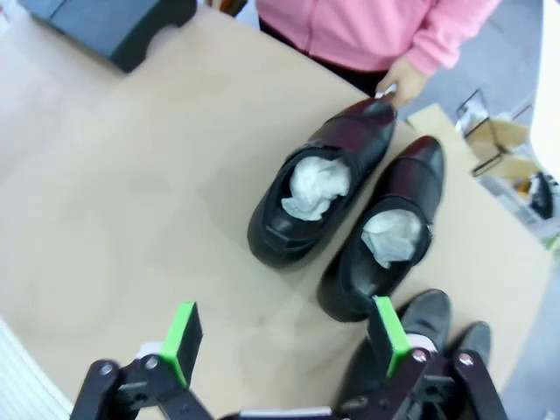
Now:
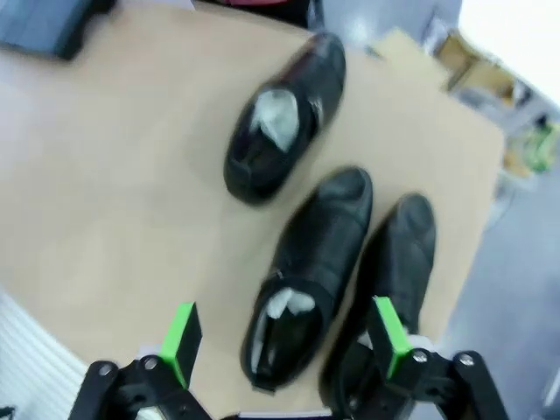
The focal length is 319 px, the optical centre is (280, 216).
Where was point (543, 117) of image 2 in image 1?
[550, 212]
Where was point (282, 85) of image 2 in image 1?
[404, 203]
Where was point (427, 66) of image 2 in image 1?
[458, 147]
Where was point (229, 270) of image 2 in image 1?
[293, 374]
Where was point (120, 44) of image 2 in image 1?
[192, 72]
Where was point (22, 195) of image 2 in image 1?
[41, 223]
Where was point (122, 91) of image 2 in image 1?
[190, 134]
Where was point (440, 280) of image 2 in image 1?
hidden
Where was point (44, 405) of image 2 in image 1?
out of view
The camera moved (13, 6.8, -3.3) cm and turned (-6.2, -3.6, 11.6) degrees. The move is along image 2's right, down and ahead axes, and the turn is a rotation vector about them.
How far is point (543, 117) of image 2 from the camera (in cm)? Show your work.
Same point in image 1: (550, 212)
Lens distortion: too large to triangulate
Estimated depth: about 128.8 cm
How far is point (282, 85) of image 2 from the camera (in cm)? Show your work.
Same point in image 1: (404, 203)
Lens distortion: too large to triangulate
Estimated depth: about 31.8 cm
